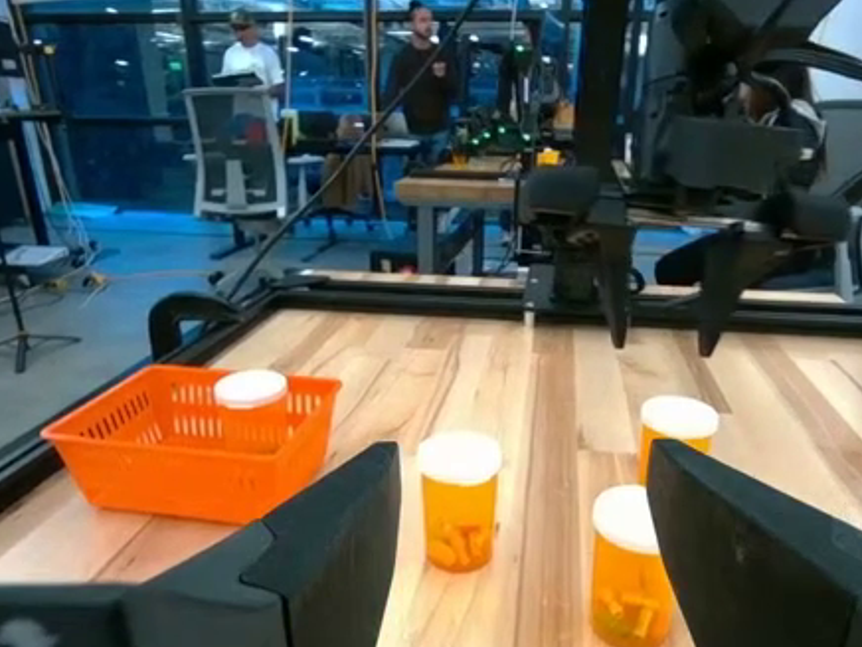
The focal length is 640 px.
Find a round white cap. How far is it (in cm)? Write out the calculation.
Position in the image: (254, 388)
Endpoints: (214, 389), (287, 389)
Apparent size = 287 - 214 = 73 px
Actual size ≈ 4.7 cm
Depth = focal length * actual size / apparent size = 640 * 4.7 / 73 = 41.2 cm
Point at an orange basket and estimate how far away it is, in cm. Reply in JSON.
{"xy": [143, 428], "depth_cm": 45.1}
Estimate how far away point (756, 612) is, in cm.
7.2
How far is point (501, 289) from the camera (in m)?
0.799
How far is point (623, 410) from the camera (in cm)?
53.8
